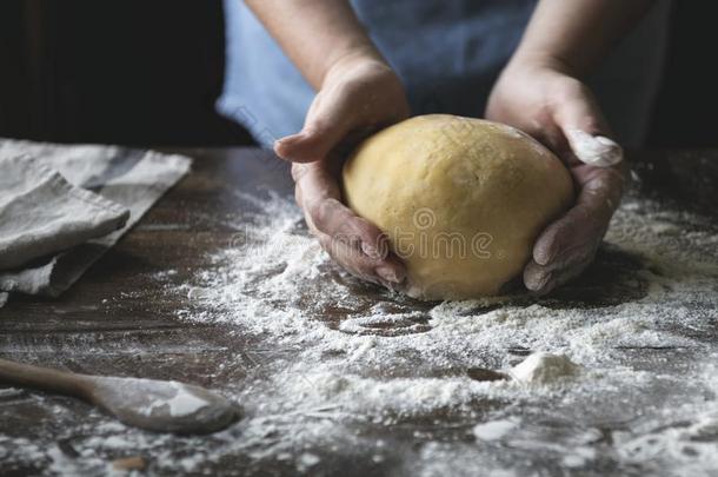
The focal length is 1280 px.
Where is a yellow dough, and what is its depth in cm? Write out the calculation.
Location: (456, 199)
Opposite edges: (345, 178), (554, 218)
Size in pixels = √((554 − 345)² + (218 − 178)²) = 213 px
Physical size ≈ 16.0 cm
Depth = focal length × physical size ÷ size in pixels = 1280 × 16.0 ÷ 213 = 96.2 cm
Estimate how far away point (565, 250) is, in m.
0.955
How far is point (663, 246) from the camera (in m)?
1.075
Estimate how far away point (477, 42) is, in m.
1.292
